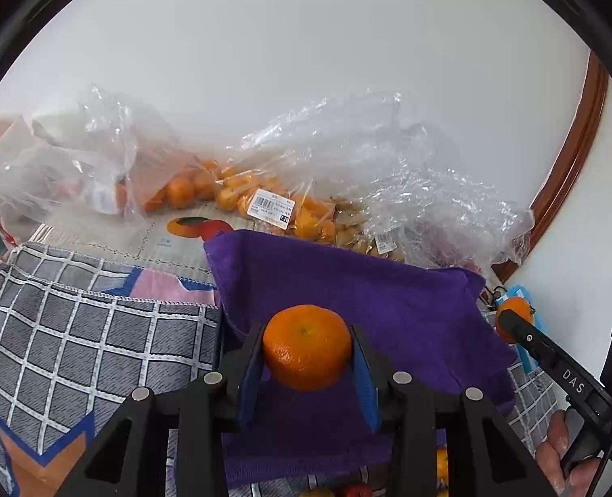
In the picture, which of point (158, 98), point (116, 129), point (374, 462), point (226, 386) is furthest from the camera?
point (158, 98)

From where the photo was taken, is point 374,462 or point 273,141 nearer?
point 374,462

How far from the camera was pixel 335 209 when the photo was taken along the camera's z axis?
1.121ft

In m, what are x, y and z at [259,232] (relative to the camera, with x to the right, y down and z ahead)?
(-0.046, -0.016, 0.243)

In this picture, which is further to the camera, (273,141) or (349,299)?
(273,141)

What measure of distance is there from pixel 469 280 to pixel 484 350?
12.1cm

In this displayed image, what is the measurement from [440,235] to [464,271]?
8.1 cm

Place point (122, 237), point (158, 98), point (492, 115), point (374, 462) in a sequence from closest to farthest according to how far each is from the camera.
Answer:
point (374, 462) < point (122, 237) < point (158, 98) < point (492, 115)

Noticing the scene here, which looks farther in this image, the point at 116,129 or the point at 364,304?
the point at 364,304

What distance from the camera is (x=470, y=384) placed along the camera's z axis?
212 millimetres

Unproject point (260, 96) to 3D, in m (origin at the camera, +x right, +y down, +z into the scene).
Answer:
(-0.065, -0.222, 0.306)

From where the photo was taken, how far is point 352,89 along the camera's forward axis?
0.31 m

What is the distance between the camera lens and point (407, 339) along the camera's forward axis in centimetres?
24.1

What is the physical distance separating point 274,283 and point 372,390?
0.587 ft

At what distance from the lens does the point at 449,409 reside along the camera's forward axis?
5.8 centimetres

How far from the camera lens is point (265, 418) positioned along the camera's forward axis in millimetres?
142

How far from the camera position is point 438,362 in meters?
0.22

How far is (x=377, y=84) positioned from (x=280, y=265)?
11.91 inches

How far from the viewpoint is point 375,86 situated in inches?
12.05

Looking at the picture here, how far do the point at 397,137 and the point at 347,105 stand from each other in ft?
0.40

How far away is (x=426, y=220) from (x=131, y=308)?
0.35 metres

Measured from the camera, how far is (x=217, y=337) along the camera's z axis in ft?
0.49

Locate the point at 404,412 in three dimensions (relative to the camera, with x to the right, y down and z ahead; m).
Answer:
(0.029, 0.047, 0.057)
